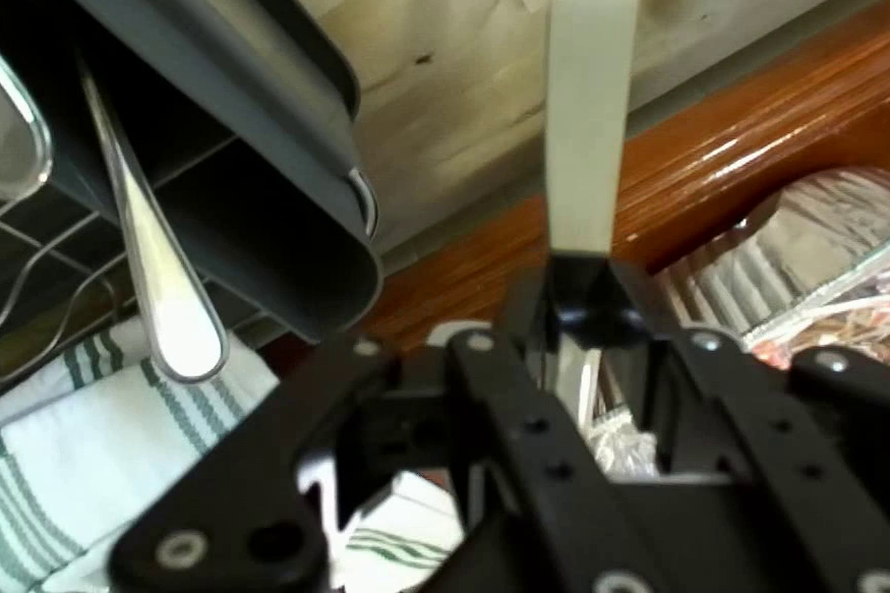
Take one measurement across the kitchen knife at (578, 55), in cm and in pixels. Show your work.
Physical size ~ 1.6 cm
Endpoints: (547, 53), (631, 60)
Size in pixels = sqrt((631 - 547)**2 + (60 - 53)**2) = 84 px
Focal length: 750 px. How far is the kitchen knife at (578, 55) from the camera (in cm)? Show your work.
Depth = focal length * physical size / size in pixels = 750 * 1.6 / 84 = 14.3 cm
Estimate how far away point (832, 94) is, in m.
0.307
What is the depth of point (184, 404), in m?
0.347
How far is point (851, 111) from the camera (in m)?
0.308
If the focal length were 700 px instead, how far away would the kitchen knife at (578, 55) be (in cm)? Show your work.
Depth = focal length * physical size / size in pixels = 700 * 1.6 / 84 = 13.3 cm
